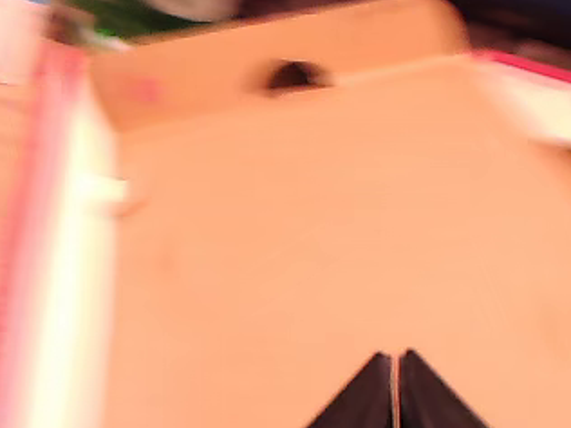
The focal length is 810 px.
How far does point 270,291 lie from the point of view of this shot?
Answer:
313mm
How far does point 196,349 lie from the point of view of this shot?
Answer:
294mm
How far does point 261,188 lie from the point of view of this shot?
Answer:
374mm
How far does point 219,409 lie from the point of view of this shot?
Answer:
269mm
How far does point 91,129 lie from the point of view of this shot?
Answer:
410mm
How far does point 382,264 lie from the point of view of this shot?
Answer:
313mm
